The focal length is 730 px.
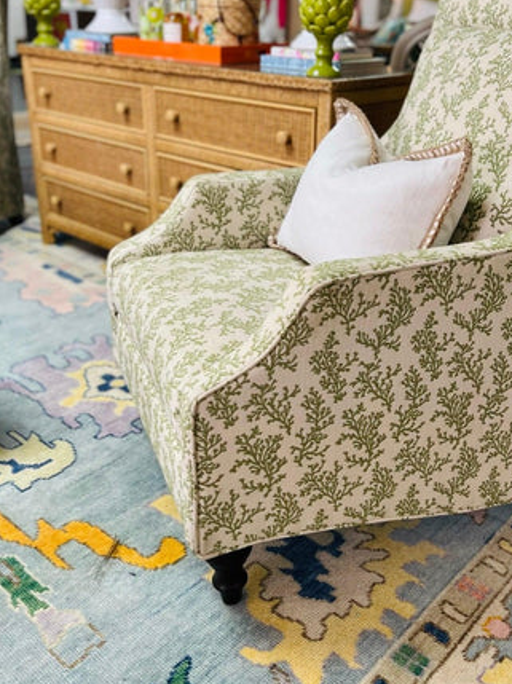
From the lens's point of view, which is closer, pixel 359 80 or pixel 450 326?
pixel 450 326

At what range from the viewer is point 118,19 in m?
2.80

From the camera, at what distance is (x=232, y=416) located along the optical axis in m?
1.14

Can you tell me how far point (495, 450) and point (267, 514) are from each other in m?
0.45

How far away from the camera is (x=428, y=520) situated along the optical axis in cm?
157

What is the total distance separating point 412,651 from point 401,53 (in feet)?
12.1

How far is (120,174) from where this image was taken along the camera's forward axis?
9.05 ft

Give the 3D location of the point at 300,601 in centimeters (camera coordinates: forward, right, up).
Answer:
(137, 8, -47)

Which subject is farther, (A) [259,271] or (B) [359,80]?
(B) [359,80]

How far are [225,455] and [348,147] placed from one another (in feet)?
2.33

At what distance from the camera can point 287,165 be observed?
2.09 m

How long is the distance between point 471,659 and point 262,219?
103cm

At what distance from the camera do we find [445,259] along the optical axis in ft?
3.74

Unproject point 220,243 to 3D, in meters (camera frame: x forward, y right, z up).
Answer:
(1.75, -0.08, 0.24)

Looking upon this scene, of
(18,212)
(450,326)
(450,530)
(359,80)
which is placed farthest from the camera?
(18,212)

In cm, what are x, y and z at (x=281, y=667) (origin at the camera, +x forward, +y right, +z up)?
(124, 4, -53)

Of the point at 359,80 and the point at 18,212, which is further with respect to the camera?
the point at 18,212

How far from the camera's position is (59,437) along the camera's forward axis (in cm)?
188

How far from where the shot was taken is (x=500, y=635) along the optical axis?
1286mm

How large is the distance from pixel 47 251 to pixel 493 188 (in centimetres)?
224

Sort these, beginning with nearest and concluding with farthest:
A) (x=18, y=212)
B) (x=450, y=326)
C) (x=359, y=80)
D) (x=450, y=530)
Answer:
(x=450, y=326)
(x=450, y=530)
(x=359, y=80)
(x=18, y=212)

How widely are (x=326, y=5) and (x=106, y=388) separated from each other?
1189 millimetres

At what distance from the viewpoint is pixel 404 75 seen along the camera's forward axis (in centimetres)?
208
